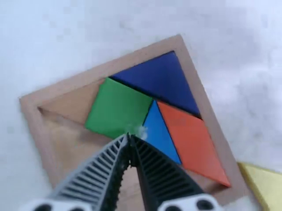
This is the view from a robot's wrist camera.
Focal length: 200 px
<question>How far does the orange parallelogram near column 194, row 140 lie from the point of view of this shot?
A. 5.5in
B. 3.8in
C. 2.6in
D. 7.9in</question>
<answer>A</answer>
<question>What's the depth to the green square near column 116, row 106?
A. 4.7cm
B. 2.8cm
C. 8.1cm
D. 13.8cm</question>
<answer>D</answer>
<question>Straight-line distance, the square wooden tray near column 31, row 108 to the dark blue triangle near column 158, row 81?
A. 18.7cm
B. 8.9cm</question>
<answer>B</answer>
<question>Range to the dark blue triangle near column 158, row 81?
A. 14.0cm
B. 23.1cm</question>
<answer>A</answer>
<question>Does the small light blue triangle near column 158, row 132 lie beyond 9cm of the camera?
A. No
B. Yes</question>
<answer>B</answer>
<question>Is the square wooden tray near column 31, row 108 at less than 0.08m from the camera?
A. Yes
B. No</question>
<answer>B</answer>
